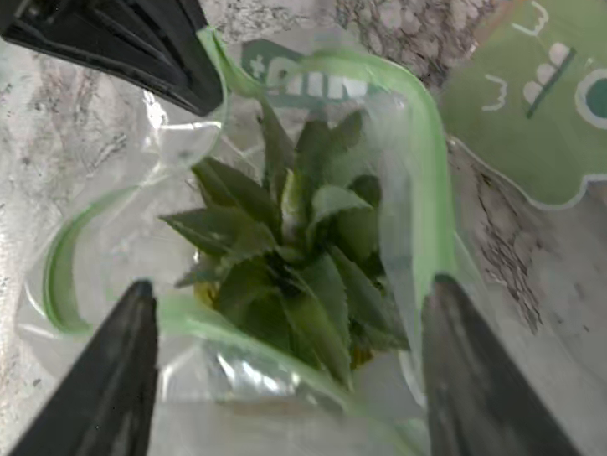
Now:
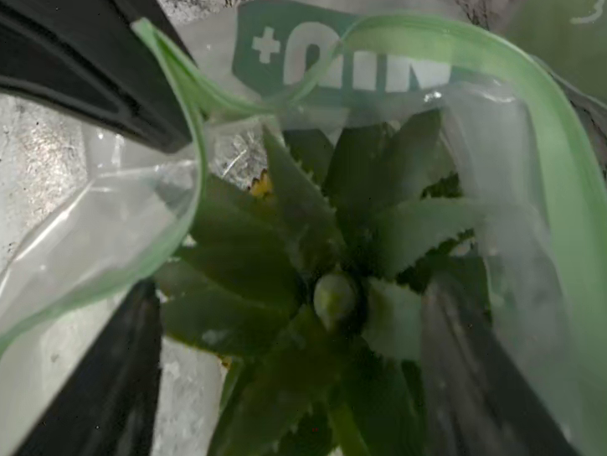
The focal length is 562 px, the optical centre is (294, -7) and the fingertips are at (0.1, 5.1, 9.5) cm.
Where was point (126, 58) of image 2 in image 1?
[193, 49]
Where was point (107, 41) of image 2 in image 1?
[185, 38]
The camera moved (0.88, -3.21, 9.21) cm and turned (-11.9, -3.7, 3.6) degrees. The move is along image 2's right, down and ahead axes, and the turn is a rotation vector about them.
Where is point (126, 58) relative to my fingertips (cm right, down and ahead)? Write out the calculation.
In image 1: (193, 49)
Lens distortion: small
With the camera's turn undone = (193, 49) rotated by (11.9, 3.7, -3.6) degrees = (230, -63)
Disparity in y = -63 - 58 = -121 px
Pixels from centre = -63 - (-7) = -56 px
Depth = (focal length × move down - pixels from centre × move ahead) / disparity = (562 × (-3.21) - (-56) × 9.21) / (-121) = (-1804.02 - (-515.76)) / (-121) = -1288.26 / (-121) = 10.6 cm
Right of the camera = (x - centre x) × depth / focal length = (126 - 294) × 10.6 / 562 = -3.2 cm
Down from the camera = (y - centre y) × depth / focal length = (58 - (-7)) × 10.6 / 562 = 1.2 cm
From the fingertips = (right, down, depth) - fingertips = (-3.2, 1.2, 10.6) - (0.1, 5.1, 9.5) = (-3.3, -3.9, 1.1) cm
Is that point where the fingertips would close? no
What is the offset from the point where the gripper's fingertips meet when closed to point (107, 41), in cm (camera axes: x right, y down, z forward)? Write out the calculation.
In image 1: (185, 38)
Lens distortion: small
With the camera's turn undone = (185, 38) rotated by (11.9, 3.7, -3.6) degrees = (221, -73)
Disparity in x = 221 - 107 = 114 px
Pixels from centre = 221 - 294 = -73 px
Depth = (focal length × move right - pixels from centre × move ahead) / disparity = (562 × 0.88 - (-73) × 9.21) / 114 = (494.56 - (-672.33)) / 114 = 1166.89 / 114 = 10.2 cm
Right of the camera = (x - centre x) × depth / focal length = (107 - 294) × 10.2 / 562 = -3.4 cm
Down from the camera = (y - centre y) × depth / focal length = (41 - (-7)) × 10.2 / 562 = 0.9 cm
From the fingertips = (right, down, depth) - fingertips = (-3.4, 0.9, 10.2) - (0.1, 5.1, 9.5) = (-3.5, -4.2, 0.7) cm
Is that point where the fingertips would close? no
